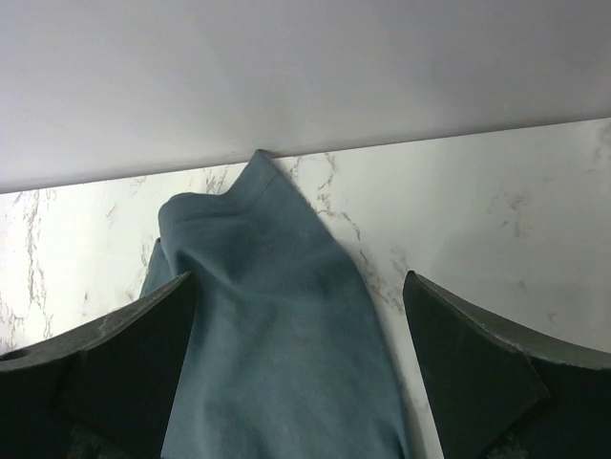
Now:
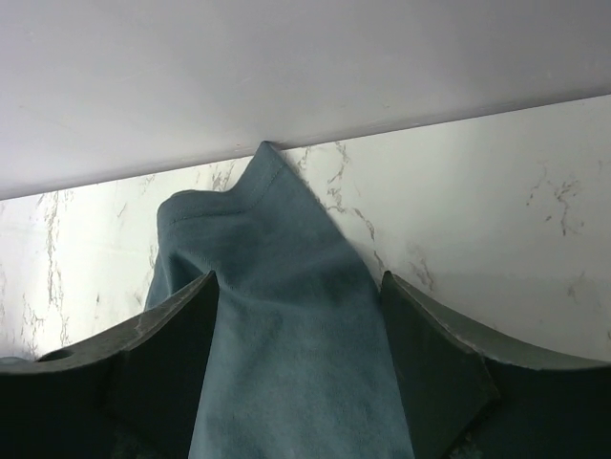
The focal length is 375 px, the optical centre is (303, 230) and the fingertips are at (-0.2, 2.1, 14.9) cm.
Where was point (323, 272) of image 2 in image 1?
[315, 269]
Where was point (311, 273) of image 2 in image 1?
[305, 269]
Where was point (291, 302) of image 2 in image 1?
[286, 295]
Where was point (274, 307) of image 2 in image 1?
[269, 300]
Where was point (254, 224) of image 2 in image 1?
[250, 225]
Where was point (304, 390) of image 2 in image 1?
[297, 373]
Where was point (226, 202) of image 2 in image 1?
[223, 204]
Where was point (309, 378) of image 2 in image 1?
[302, 362]
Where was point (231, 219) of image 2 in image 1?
[229, 220]
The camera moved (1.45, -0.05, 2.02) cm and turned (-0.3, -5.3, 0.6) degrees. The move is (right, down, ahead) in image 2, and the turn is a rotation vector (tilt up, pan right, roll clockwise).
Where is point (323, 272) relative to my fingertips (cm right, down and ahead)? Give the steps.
Match in image 1: (315, 269)
Lens distortion: small
With the camera's turn undone = (315, 269) rotated by (0.3, 5.3, -0.6) degrees = (350, 267)
Shift in x = 350 - 323 = 27 px
Pixels from centre = 350 - 303 = 47 px
Depth = (focal length × move right - pixels from centre × move ahead) / shift = (375 × 1.45 - 47 × 2.02) / 27 = (543.75 - 94.94) / 27 = 448.81 / 27 = 16.6 cm
Right of the camera = (x - centre x) × depth / focal length = (323 - 303) × 16.6 / 375 = 0.9 cm
Down from the camera = (y - centre y) × depth / focal length = (272 - 230) × 16.6 / 375 = 1.9 cm
Offset = (right, down, depth) - fingertips = (0.9, 1.9, 16.6) - (-0.2, 2.1, 14.9) = (1.1, -0.2, 1.7) cm
Between the fingers? maybe
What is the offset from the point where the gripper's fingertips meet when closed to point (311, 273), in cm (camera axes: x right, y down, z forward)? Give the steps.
Match in image 1: (305, 269)
Lens distortion: small
With the camera's turn undone = (305, 269) rotated by (0.3, 5.3, -0.6) degrees = (340, 267)
Shift in x = 340 - 311 = 29 px
Pixels from centre = 340 - 303 = 37 px
Depth = (focal length × move right - pixels from centre × move ahead) / shift = (375 × 1.45 - 37 × 2.02) / 29 = (543.75 - 74.74) / 29 = 469.01 / 29 = 16.2 cm
Right of the camera = (x - centre x) × depth / focal length = (311 - 303) × 16.2 / 375 = 0.3 cm
Down from the camera = (y - centre y) × depth / focal length = (273 - 230) × 16.2 / 375 = 1.9 cm
Offset = (right, down, depth) - fingertips = (0.3, 1.9, 16.2) - (-0.2, 2.1, 14.9) = (0.5, -0.2, 1.3) cm
Between the fingers? maybe
